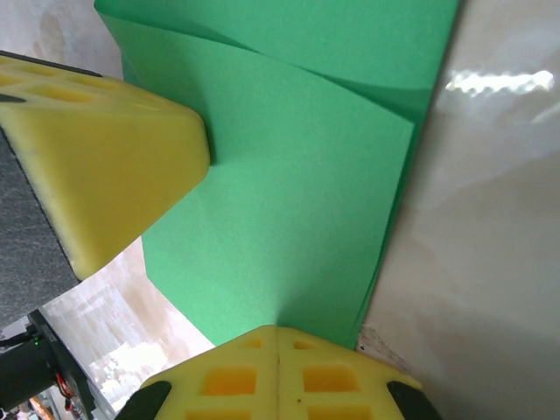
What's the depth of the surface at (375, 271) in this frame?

6.4 cm

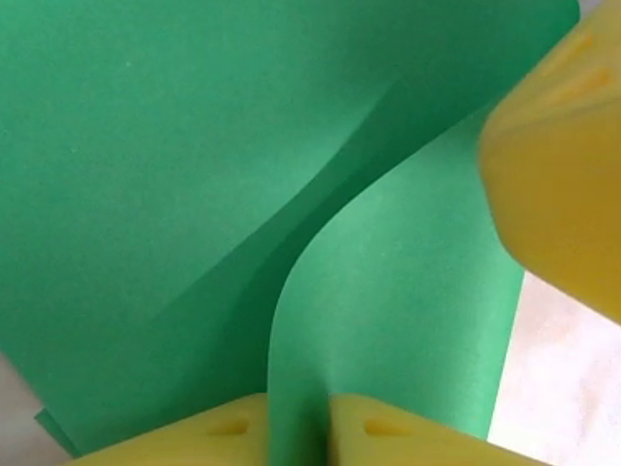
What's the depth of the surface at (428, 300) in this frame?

10.1 cm

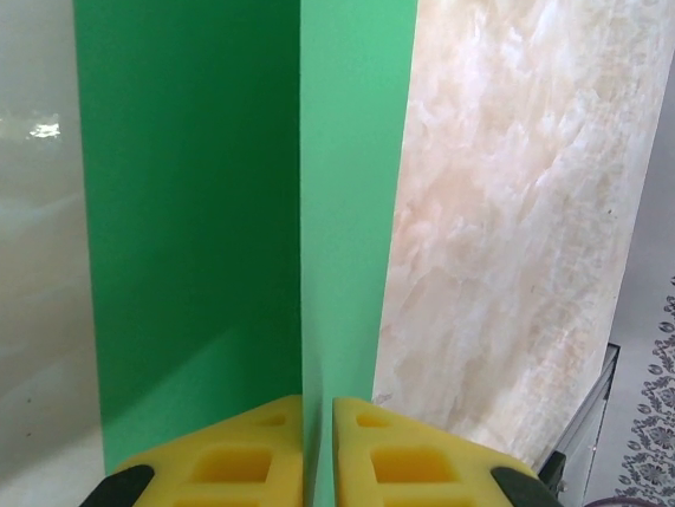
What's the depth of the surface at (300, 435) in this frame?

7.4 cm

